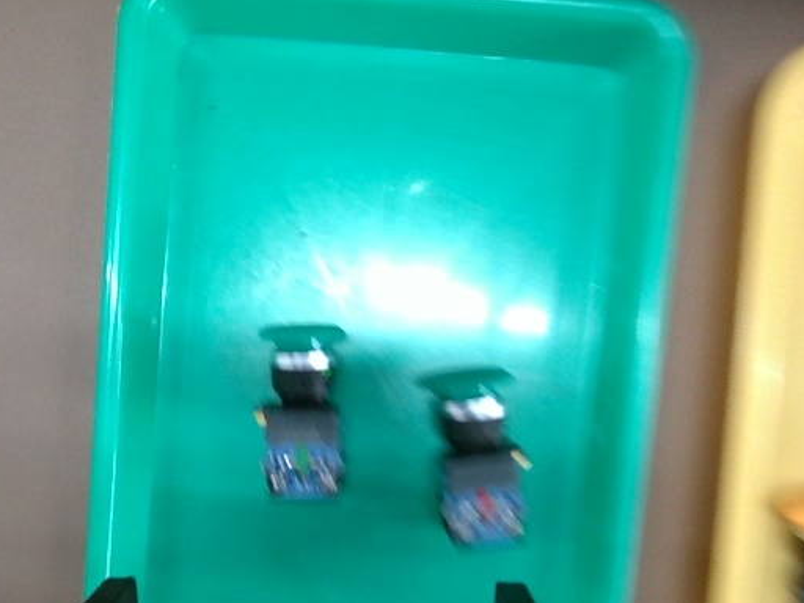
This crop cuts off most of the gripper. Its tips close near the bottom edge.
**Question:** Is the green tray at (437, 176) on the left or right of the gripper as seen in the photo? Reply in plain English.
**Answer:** Relative to the gripper, the green tray at (437, 176) is on the right.

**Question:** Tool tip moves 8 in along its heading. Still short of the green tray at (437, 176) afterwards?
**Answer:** No.

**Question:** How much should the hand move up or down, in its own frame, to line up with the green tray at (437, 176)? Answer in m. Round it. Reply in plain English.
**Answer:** For the arm to point straight at the green tray at (437, 176), its up/down shift in the gripper's frame is 0.14 m up.

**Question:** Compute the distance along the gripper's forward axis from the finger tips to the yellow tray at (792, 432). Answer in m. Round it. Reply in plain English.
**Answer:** The gripper's remaining advance to be level with the yellow tray at (792, 432) is 0.13 m.

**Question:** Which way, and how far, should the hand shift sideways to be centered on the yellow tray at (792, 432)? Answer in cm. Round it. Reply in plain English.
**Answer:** Taken left-right from the claw, the yellow tray at (792, 432) is located 22 cm to the right.

